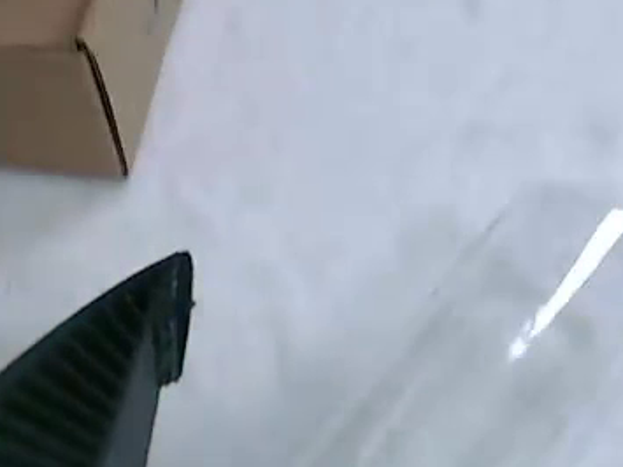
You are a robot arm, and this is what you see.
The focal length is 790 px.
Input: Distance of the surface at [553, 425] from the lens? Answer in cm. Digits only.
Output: 19.4
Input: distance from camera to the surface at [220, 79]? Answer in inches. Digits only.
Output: 9.8
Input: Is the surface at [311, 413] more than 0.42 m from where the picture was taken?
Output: Nope
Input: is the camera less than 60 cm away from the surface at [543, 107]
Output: Yep
